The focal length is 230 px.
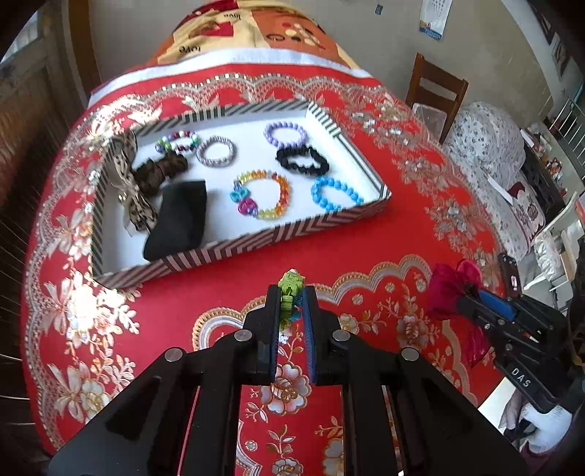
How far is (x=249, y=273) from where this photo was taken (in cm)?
21.4

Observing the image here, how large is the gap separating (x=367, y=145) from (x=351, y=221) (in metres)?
0.18

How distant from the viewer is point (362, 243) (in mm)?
251

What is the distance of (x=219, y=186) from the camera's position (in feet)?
0.84

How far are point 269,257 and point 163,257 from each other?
0.10 metres

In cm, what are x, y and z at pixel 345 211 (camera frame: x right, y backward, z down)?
(5.7, -22.5, -2.9)

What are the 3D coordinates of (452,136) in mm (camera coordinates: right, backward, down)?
(1015, -1026, -649)

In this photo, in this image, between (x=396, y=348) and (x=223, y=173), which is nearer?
(x=396, y=348)

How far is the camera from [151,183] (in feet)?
0.73

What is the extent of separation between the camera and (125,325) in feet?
0.54

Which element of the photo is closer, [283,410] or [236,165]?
[283,410]

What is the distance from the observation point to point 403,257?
25.1 centimetres

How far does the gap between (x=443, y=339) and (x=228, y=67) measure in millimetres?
581

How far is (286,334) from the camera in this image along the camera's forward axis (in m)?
0.19

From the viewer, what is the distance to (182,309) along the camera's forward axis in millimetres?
186

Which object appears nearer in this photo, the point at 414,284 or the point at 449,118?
the point at 414,284

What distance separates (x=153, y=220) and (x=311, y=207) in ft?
0.58
